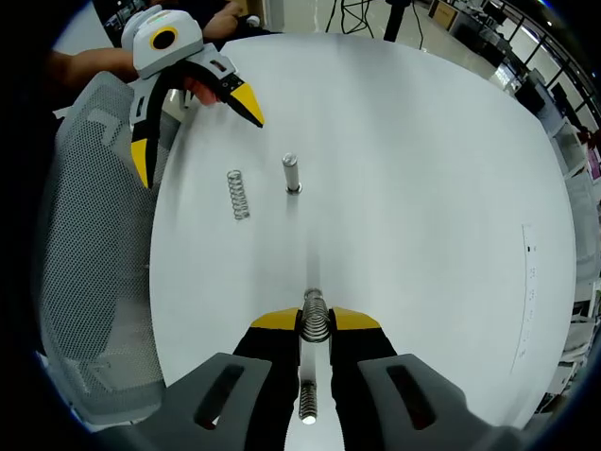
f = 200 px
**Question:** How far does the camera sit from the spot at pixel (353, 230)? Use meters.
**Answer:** 0.189 meters.

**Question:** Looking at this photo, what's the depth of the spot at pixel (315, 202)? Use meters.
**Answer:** 0.197 meters.

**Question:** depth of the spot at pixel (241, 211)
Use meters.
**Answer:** 0.198 meters.

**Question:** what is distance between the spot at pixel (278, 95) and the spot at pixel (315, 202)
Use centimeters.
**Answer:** 16.9 centimeters.

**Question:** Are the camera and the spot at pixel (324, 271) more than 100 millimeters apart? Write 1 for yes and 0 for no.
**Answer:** 1

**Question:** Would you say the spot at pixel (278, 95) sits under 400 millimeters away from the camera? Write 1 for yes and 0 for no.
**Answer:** 1

